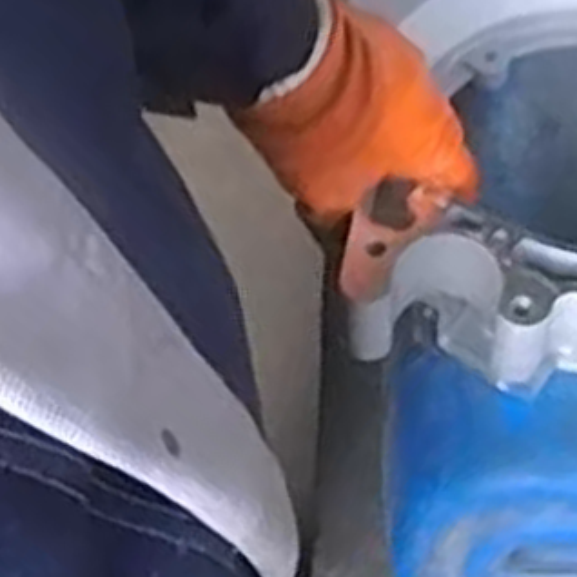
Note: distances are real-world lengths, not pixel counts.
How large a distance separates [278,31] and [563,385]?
0.28 m

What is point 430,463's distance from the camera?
2.279 ft

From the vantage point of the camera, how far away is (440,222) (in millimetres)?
589

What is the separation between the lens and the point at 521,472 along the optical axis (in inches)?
26.08

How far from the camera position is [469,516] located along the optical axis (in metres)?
0.70

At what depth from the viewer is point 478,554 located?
72.6 centimetres

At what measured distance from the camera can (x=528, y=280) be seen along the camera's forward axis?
1.845 ft

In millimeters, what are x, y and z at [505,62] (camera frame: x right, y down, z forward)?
(132, -136, 808)

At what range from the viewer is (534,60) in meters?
0.81

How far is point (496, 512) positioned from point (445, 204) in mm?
190

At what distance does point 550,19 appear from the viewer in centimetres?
80.8

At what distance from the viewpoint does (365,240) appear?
581 mm

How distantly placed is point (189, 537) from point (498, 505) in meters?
0.44

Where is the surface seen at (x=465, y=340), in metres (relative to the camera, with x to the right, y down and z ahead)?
(0.092, 0.027, 0.678)

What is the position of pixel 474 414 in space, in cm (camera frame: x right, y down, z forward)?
(9.8, 6.6, 68.7)

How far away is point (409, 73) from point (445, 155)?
45mm

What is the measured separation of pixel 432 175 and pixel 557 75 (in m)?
0.26

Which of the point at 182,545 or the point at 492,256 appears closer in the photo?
the point at 182,545

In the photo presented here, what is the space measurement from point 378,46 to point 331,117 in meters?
0.04
